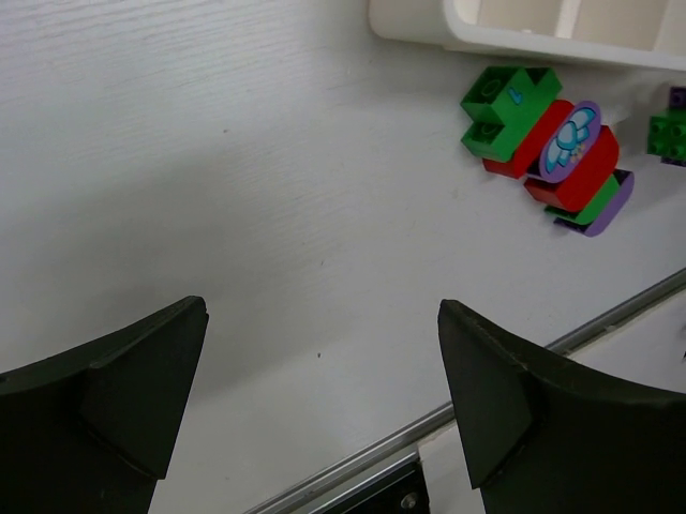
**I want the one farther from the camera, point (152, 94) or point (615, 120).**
Point (615, 120)

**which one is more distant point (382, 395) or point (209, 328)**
Point (382, 395)

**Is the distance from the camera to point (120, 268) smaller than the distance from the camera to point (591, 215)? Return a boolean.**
True

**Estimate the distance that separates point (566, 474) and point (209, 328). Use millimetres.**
~243 millimeters

